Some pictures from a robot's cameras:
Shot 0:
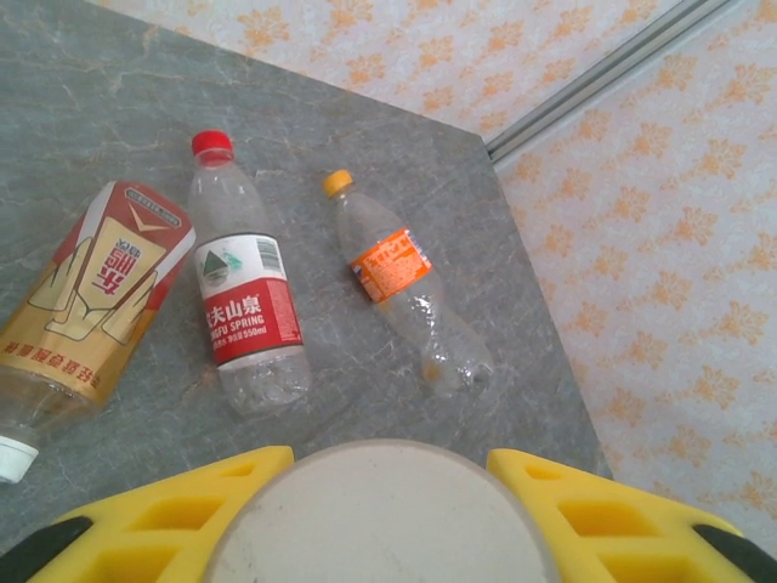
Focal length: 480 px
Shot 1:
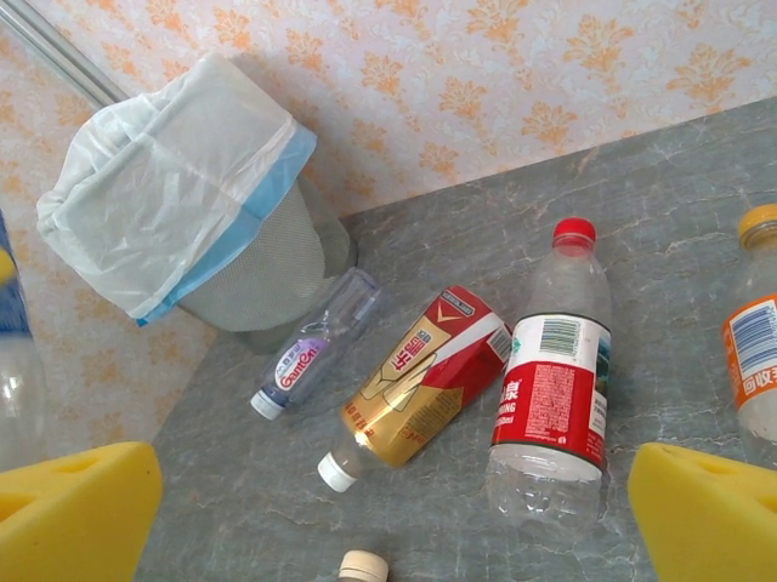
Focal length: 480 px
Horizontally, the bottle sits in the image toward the right.
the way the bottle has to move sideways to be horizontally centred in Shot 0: right.
